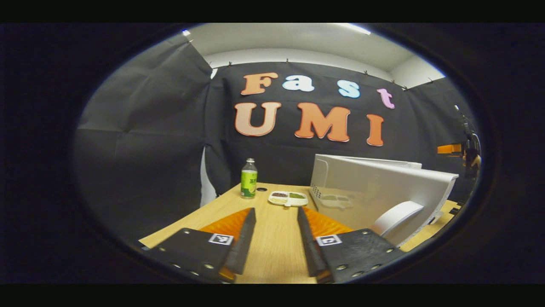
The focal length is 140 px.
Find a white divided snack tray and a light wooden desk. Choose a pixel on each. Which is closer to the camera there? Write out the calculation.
White divided snack tray: pixel (288, 198), depth ≈ 57.3 cm
Light wooden desk: pixel (272, 238), depth ≈ 27.5 cm
Compare the depths: 27.5 < 57.3
Answer: light wooden desk
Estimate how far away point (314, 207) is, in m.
0.485
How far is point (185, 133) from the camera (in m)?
0.792
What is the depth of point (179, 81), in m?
0.653
